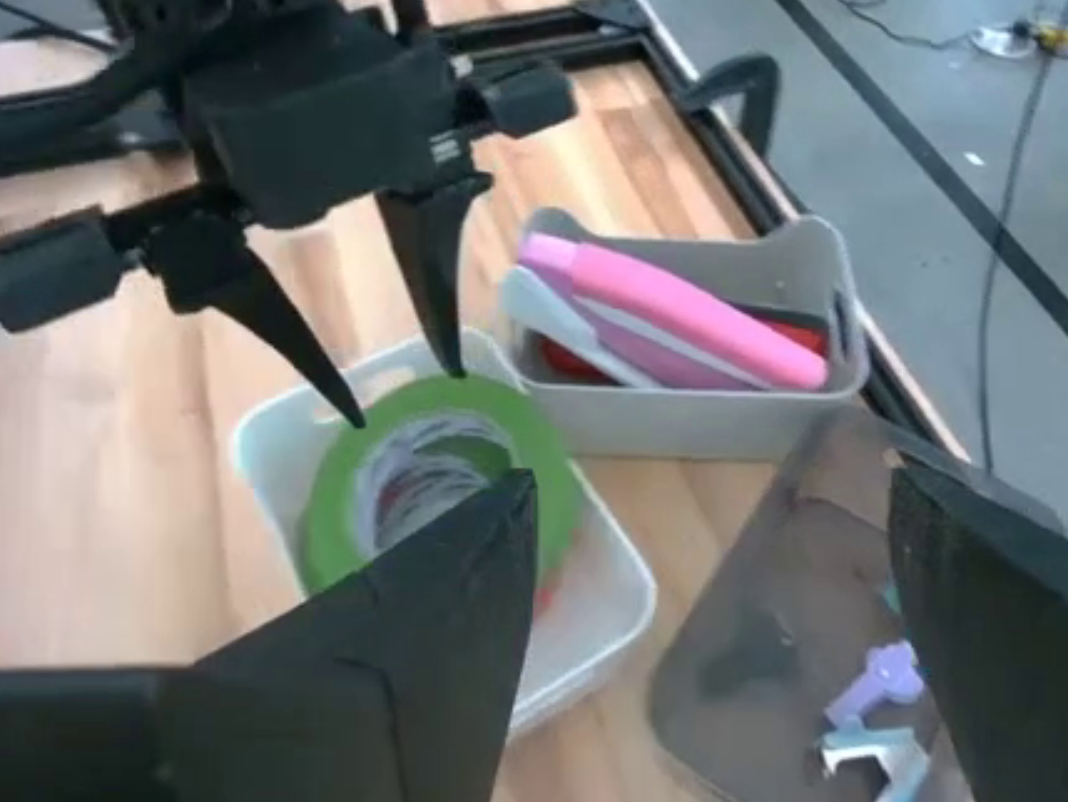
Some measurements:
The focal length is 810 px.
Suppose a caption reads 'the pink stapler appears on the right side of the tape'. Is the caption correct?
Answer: yes
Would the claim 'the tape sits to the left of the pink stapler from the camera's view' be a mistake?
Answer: no
